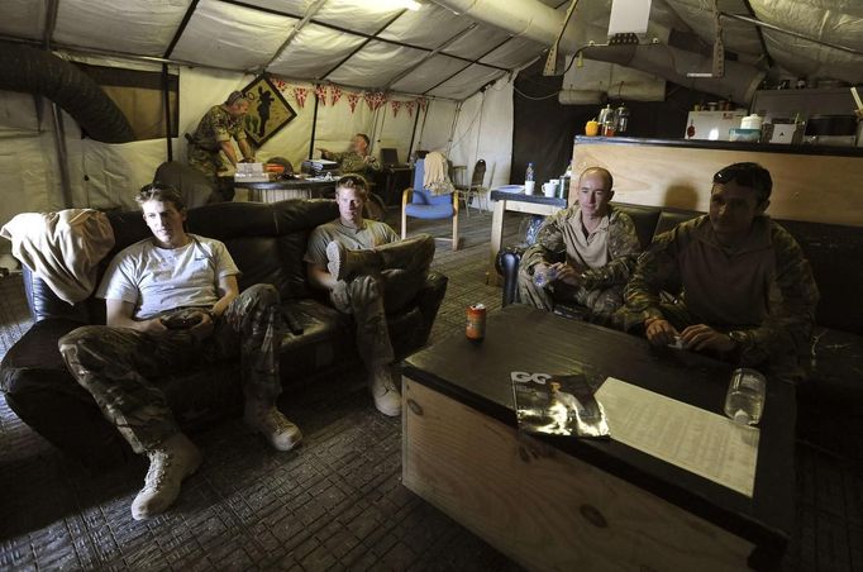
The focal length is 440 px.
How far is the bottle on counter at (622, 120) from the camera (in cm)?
313.2
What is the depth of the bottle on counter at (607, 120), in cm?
299.0
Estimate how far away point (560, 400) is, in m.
1.182
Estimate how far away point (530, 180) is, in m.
3.631
